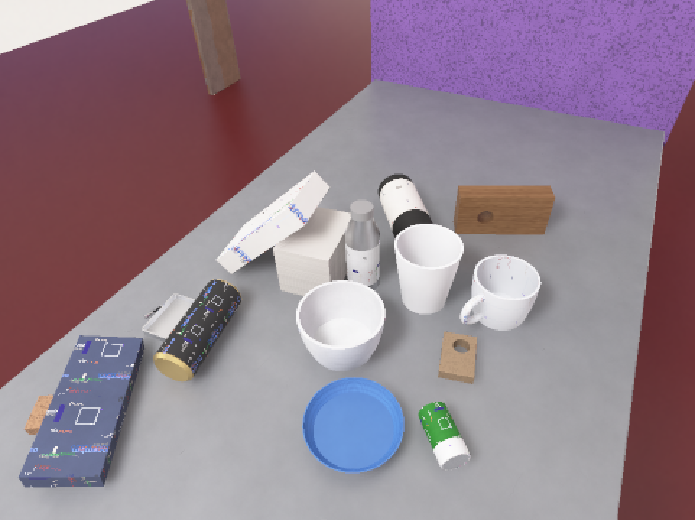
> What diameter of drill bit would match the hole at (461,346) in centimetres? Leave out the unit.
2.1
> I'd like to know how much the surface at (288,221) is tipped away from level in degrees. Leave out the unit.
89
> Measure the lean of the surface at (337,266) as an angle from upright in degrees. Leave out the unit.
0
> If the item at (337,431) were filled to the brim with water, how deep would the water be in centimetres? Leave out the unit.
1.5
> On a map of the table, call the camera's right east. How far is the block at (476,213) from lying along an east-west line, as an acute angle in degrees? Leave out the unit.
3
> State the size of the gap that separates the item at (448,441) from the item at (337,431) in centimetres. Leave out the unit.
1.6
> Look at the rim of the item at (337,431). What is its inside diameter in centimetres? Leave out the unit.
10.9
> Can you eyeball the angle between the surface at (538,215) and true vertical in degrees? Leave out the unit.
0
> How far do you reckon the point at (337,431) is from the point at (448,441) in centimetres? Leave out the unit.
12.3
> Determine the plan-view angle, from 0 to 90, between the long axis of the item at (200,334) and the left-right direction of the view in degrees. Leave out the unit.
72
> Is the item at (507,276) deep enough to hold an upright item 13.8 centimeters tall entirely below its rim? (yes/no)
No
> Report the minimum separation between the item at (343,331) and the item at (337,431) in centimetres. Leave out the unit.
1.5
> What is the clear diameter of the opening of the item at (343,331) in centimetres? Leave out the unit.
10.1
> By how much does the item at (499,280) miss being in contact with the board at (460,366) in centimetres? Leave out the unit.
1.3
